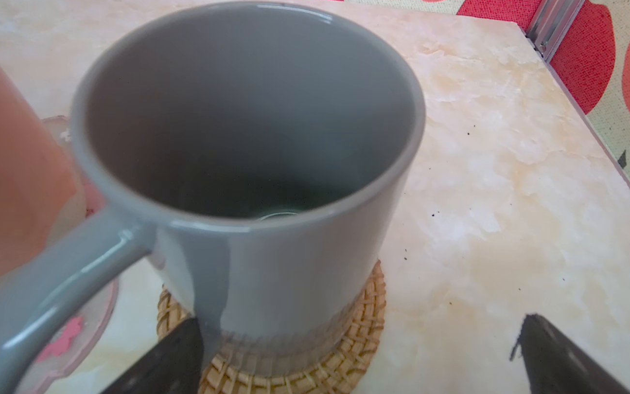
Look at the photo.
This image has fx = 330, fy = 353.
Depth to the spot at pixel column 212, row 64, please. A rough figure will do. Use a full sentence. From where the picture was taken, the spot at pixel column 212, row 64 is about 10 centimetres away.
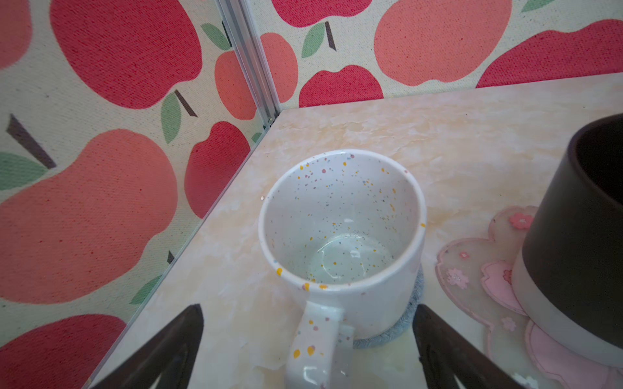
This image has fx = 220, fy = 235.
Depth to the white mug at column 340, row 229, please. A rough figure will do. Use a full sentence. From where the picture was taken, the white mug at column 340, row 229 is about 20 centimetres away.
